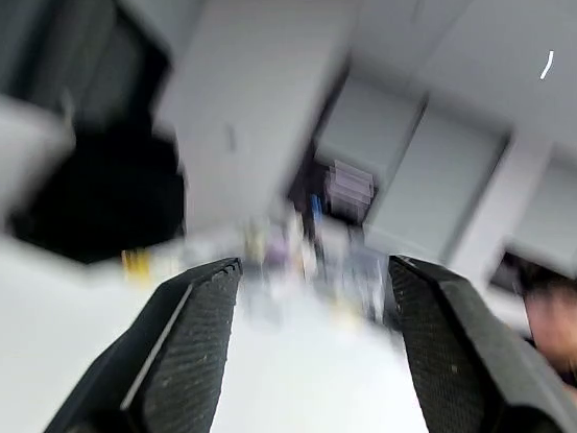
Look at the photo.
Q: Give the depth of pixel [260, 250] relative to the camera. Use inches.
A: It's about 48.5 inches away.
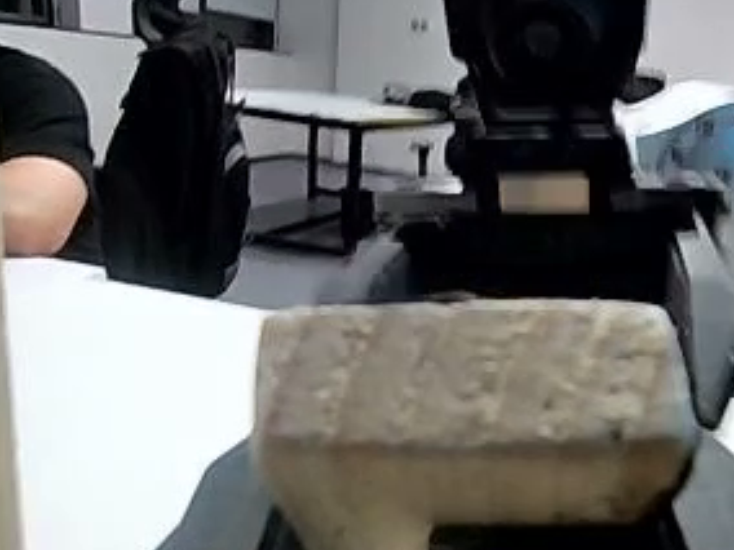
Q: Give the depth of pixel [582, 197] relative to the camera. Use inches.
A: It's about 7.3 inches away.
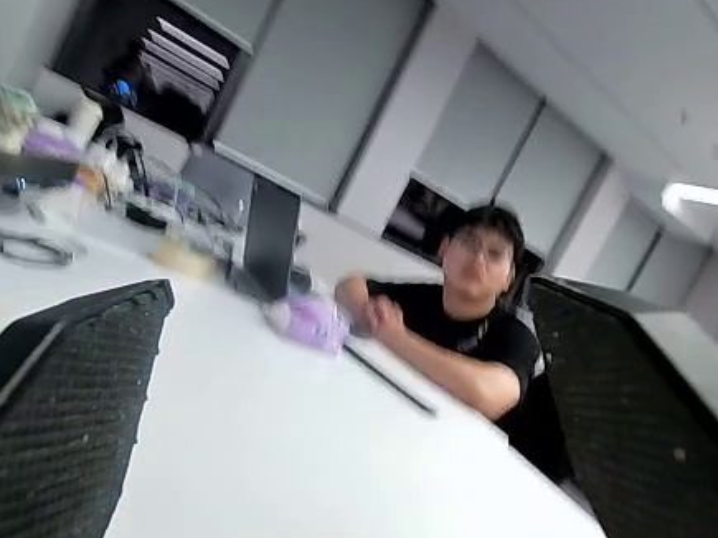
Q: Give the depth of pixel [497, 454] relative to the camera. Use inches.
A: It's about 33.4 inches away.
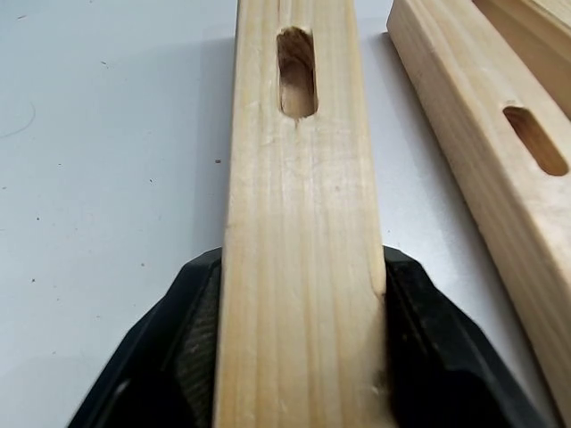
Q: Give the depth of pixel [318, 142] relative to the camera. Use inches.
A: It's about 3.2 inches away.
